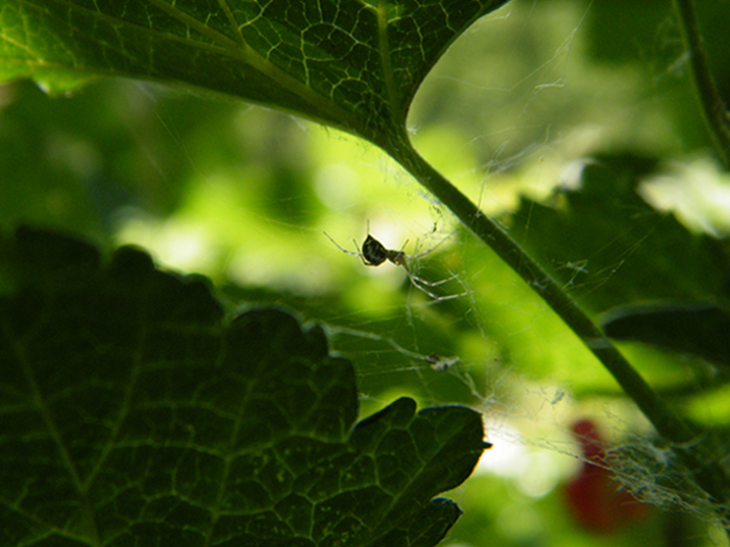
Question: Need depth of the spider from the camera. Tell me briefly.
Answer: Maybe 7.9 cm.

